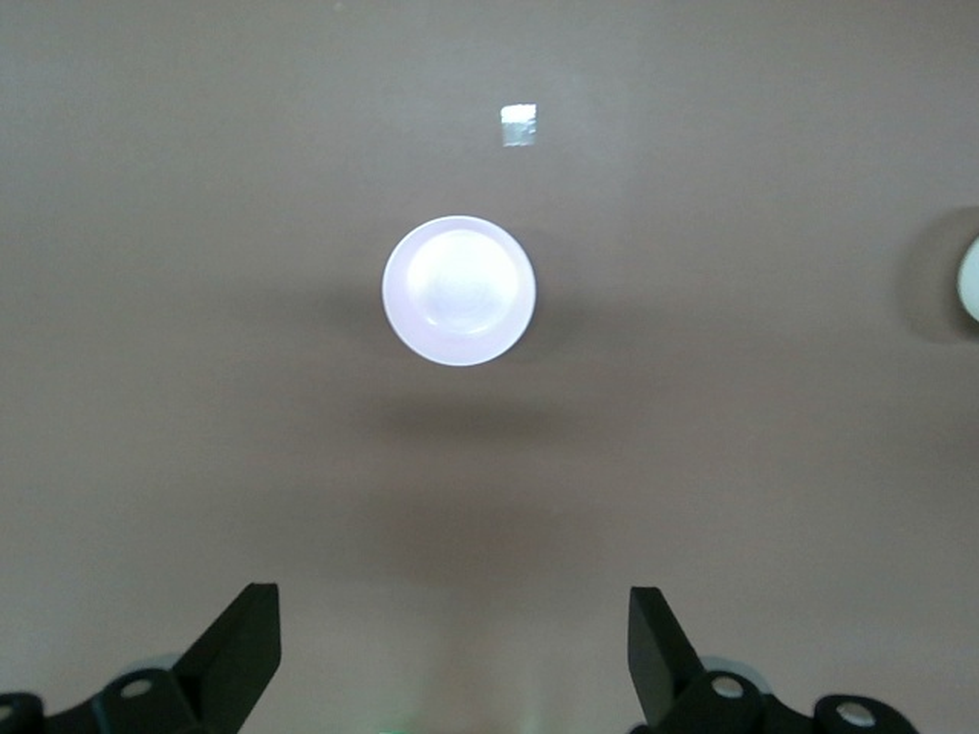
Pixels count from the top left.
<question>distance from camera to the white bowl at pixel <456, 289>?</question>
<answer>About 509 mm from the camera.</answer>
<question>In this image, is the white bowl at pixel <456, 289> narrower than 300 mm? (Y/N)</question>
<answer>Y</answer>
